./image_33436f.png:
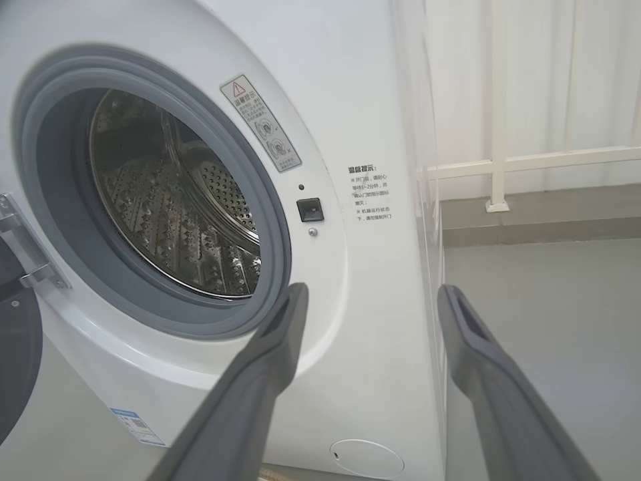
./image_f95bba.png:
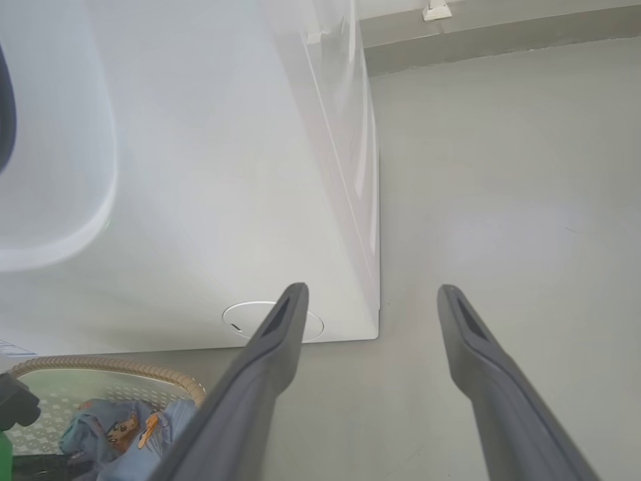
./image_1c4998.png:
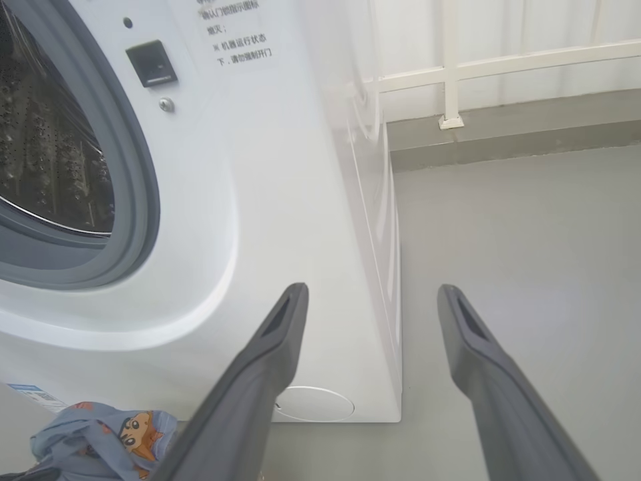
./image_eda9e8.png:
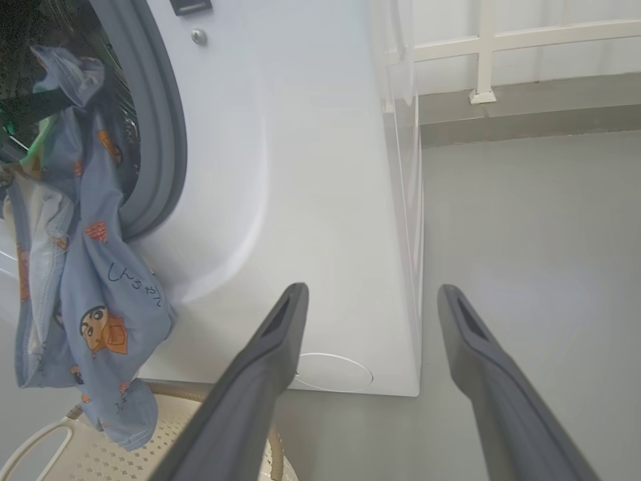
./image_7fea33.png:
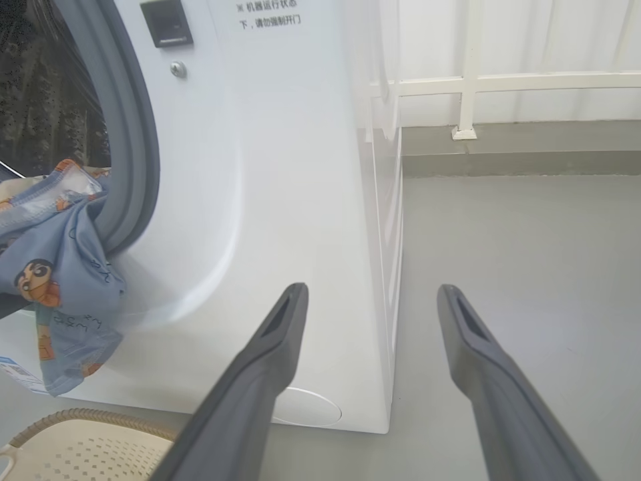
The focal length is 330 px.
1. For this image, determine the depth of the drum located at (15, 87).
18.7 in
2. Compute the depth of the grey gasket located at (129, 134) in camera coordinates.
8.7 in
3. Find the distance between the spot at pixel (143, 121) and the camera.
8.5 in
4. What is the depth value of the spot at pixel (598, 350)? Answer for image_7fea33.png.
16.9 in
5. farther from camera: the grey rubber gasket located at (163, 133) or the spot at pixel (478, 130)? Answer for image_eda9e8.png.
The spot at pixel (478, 130)
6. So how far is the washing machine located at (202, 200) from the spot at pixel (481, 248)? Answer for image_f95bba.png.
14.6 in
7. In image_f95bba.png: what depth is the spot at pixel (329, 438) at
13.7 in
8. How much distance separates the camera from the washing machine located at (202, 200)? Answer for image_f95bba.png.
8.6 in
